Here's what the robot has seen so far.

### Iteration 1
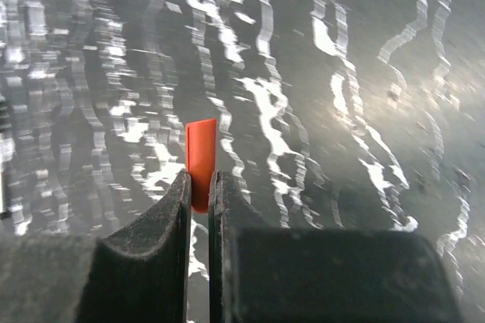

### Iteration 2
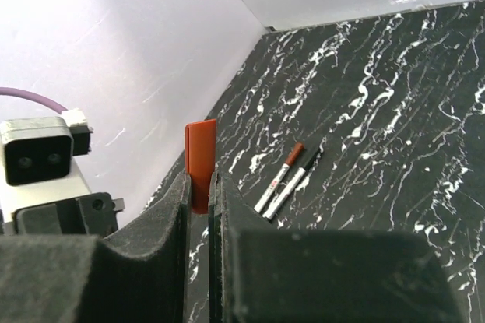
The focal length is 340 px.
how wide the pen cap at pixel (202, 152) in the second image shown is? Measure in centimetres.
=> Around 1.2 centimetres.
